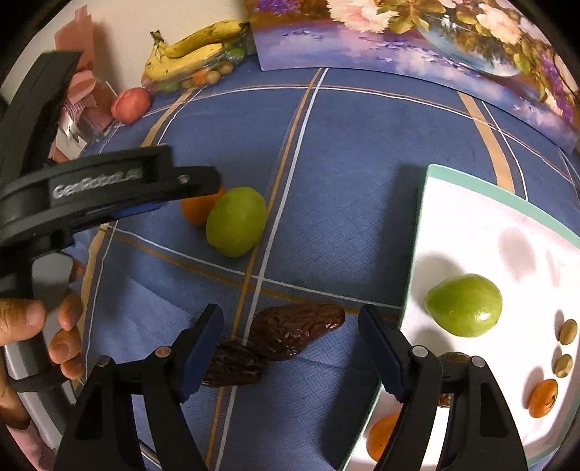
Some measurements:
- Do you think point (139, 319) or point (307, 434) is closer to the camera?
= point (307, 434)
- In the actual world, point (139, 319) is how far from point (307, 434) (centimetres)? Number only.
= 16.7
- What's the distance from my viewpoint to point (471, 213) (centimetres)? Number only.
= 13.0
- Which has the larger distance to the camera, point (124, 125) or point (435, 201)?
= point (124, 125)
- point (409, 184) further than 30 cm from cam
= No.
